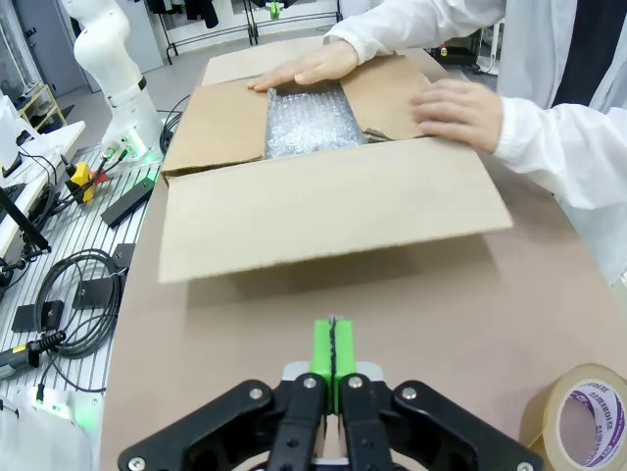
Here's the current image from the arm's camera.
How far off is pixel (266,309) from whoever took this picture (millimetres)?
364 mm.

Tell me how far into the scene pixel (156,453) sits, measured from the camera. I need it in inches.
Somewhere near 2.9 in.

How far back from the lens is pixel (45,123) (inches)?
101.0 in.

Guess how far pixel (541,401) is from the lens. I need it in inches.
Looks like 9.2 in.

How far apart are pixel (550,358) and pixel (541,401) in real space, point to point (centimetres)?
Just about 6.9 cm.

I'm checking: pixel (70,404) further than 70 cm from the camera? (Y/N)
N

